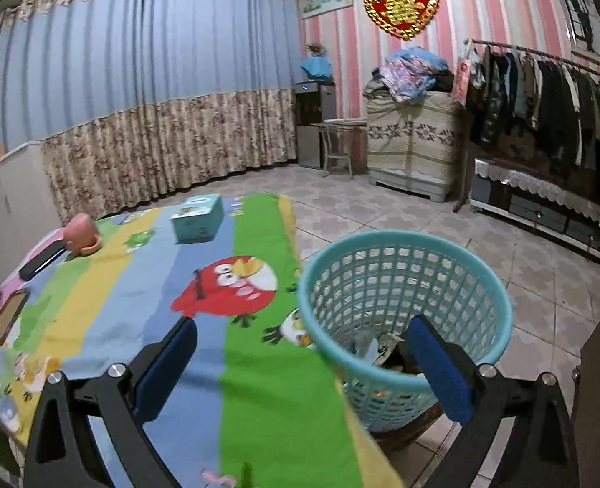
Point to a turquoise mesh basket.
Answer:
[405,293]

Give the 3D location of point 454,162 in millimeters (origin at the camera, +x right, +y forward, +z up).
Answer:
(1212, 1690, 636)

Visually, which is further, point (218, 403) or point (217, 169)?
point (217, 169)

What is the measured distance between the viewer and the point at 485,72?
1096 millimetres

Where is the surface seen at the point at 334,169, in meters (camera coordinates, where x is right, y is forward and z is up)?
(0.378, 2.715, 0.814)

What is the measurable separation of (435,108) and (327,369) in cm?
196.9

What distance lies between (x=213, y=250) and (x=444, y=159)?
1869mm

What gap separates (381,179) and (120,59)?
8.810 ft

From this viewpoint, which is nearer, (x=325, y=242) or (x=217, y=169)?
(x=325, y=242)

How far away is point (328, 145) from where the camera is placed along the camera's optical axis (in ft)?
8.617

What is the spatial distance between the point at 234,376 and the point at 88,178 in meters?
2.479

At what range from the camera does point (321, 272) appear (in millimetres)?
312

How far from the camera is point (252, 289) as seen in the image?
0.299 metres

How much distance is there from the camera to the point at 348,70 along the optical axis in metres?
2.339

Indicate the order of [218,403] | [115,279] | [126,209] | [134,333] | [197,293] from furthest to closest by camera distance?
1. [126,209]
2. [115,279]
3. [197,293]
4. [134,333]
5. [218,403]

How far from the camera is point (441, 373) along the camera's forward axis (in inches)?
2.84

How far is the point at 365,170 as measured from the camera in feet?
8.441

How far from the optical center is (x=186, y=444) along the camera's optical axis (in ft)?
0.426
